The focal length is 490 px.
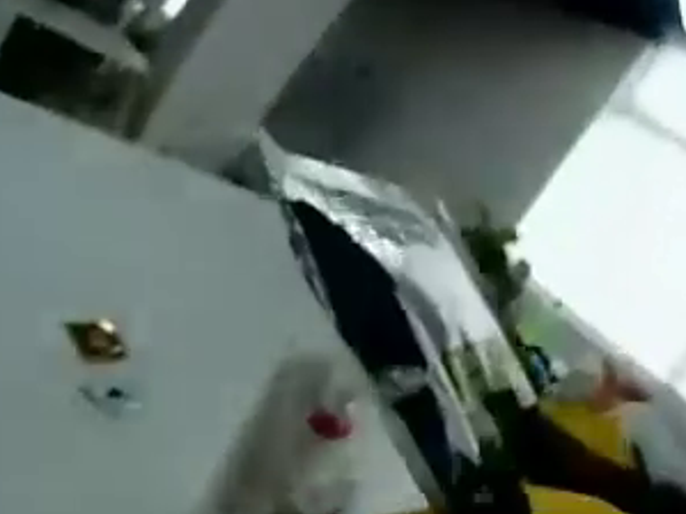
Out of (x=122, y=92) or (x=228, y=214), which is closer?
(x=228, y=214)

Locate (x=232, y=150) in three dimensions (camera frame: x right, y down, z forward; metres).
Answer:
(-0.347, -0.323, 1.456)

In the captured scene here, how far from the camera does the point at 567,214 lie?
7.953 ft

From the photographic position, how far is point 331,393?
1.218 ft

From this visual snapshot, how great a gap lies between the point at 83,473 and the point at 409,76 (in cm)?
331.4

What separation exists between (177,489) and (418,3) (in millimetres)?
3744

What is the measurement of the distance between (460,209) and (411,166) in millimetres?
473

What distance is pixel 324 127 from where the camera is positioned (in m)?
3.598

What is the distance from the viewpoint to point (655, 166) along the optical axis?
2.168m

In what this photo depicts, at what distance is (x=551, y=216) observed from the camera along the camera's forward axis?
2477 mm

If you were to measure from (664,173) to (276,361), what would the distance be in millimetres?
2354

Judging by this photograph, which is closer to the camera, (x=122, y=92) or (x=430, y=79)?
(x=122, y=92)

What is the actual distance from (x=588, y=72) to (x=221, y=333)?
2.720 metres

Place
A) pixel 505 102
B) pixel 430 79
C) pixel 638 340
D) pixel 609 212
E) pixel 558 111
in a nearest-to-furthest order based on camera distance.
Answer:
1. pixel 638 340
2. pixel 609 212
3. pixel 558 111
4. pixel 505 102
5. pixel 430 79

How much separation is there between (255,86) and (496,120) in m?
1.567

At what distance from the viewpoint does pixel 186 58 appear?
2660 mm

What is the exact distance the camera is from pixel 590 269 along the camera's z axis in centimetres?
228.9

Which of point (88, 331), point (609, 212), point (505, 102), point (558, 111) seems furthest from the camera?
point (505, 102)

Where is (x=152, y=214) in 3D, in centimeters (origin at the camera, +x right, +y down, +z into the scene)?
(-35.9, -7.9, 86.3)

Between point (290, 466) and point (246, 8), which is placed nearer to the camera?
point (290, 466)

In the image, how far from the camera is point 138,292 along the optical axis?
618mm

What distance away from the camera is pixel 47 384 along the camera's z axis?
1.260 ft

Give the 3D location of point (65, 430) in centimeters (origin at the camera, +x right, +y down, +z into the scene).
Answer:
(-25.0, 14.2, 35.6)
